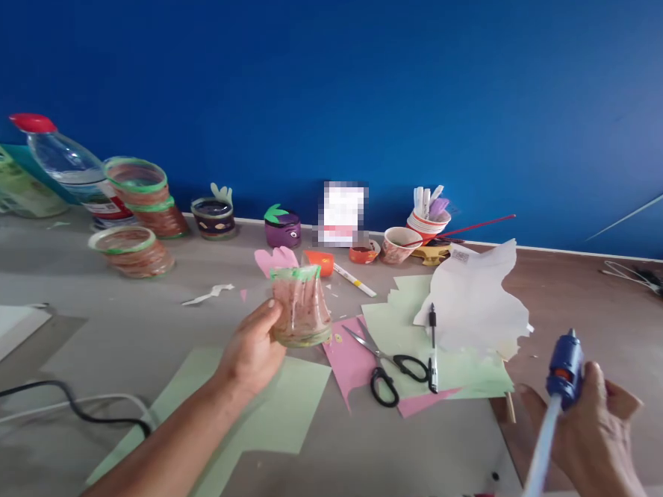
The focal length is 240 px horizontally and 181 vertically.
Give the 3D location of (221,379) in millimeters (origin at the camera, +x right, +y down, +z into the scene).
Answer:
(-99, 158, 229)

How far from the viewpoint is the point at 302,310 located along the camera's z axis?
10.41 inches

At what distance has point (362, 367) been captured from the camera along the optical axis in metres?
0.309

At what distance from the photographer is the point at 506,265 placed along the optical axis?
0.423 m

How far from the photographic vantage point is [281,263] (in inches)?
12.45

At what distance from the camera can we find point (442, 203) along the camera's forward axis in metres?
0.421

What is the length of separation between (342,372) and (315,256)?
22.1cm

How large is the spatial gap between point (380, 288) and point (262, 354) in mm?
239

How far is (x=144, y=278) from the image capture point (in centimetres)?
40.1

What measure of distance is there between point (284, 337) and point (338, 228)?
0.278 meters

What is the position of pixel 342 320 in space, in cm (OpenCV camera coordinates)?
(1.8, 14.7, 36.6)

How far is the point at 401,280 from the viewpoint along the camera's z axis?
0.437 metres

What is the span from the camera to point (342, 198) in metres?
0.455

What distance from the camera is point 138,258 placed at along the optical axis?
355 mm

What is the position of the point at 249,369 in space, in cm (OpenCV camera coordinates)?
(-7.6, 15.1, 23.3)

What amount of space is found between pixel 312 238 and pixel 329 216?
0.067 metres

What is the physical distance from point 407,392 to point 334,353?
0.362 ft
